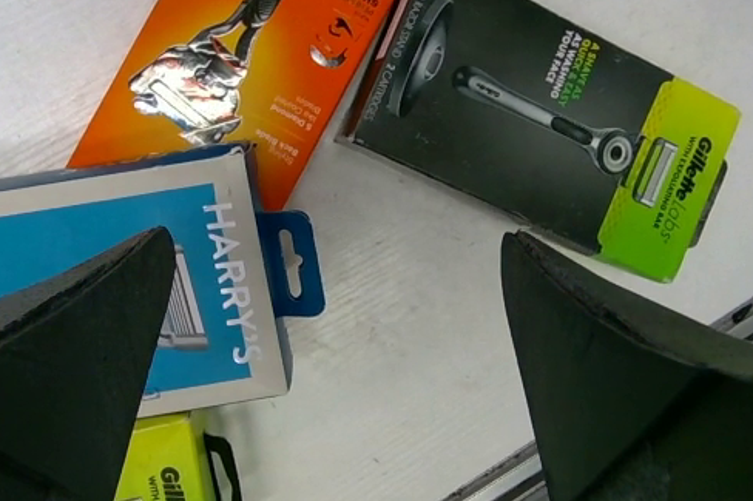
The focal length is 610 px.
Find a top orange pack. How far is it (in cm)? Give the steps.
Position in the image: (261, 26)
Opposite edges: (150, 15), (330, 114)
Span in pixels = sqrt((330 - 150)^2 + (114 - 15)^2) = 205 px
True span ≈ 9.7 cm
Depth = focal length * true span / span in pixels = 610 * 9.7 / 205 = 28.9 cm
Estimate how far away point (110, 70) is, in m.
0.306
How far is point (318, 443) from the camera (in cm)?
33.2
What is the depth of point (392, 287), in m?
0.335
